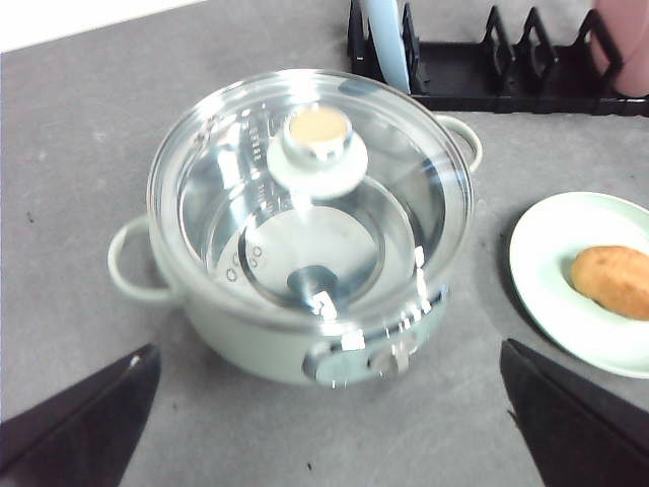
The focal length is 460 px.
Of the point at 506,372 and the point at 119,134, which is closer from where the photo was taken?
the point at 506,372

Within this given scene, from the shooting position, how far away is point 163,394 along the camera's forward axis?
1.302ft

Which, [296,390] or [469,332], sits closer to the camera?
[296,390]

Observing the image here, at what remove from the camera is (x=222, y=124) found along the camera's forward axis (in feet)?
1.239

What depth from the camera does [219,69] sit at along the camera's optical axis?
61.8cm

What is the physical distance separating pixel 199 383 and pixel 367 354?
0.559 ft

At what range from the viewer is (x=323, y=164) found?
30.1 cm

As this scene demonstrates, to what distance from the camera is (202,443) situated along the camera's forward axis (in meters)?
0.378

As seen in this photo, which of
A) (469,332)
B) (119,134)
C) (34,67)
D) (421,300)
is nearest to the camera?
(421,300)

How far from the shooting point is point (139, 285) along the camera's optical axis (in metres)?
0.451

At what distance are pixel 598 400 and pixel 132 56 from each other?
0.689 metres

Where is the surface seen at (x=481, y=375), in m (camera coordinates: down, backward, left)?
(0.121, -0.420, -0.131)

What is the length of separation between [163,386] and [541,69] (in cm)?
57.8

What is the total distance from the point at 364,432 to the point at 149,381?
32.3 cm

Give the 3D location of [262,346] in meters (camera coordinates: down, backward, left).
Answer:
(0.071, -0.315, 0.052)

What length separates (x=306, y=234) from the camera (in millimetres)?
457

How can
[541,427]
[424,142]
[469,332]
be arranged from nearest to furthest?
[541,427], [424,142], [469,332]

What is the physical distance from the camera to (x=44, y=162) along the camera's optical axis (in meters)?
0.523

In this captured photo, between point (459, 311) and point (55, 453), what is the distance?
0.416 m

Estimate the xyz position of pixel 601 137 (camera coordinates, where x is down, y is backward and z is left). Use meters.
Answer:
(-0.135, -0.592, -0.337)

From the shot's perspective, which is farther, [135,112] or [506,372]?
[135,112]

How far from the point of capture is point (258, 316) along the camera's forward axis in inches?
11.39

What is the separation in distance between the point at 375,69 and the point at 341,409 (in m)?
0.385
